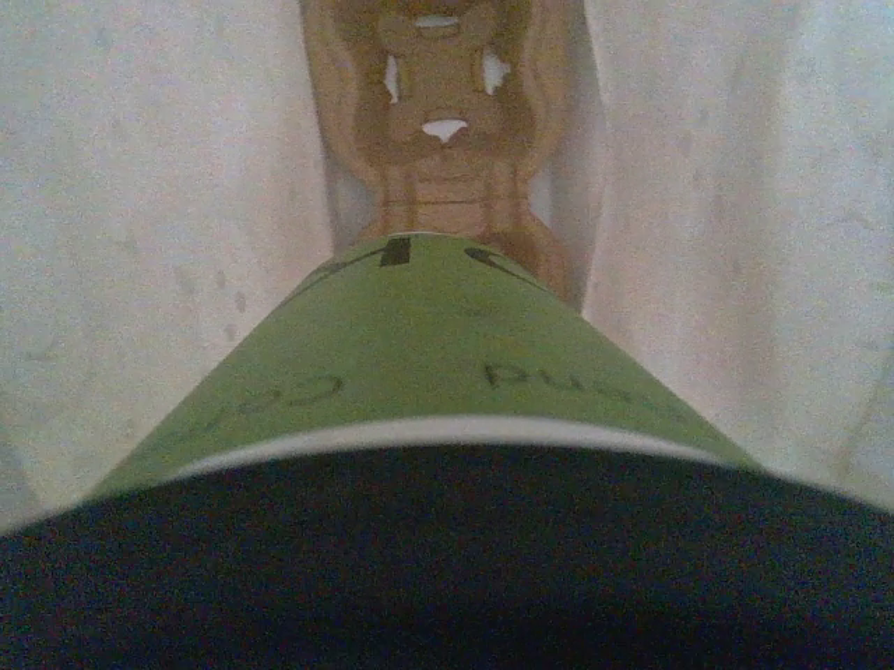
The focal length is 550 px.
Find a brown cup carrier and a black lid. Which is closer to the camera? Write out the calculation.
Brown cup carrier: at (461, 184), depth ≈ 25.8 cm
Black lid: at (423, 557), depth ≈ 4.9 cm
Depths: 4.9 < 25.8
Closer: black lid
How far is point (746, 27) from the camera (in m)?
0.257
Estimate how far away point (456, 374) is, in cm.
6.1
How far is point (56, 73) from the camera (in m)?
0.271
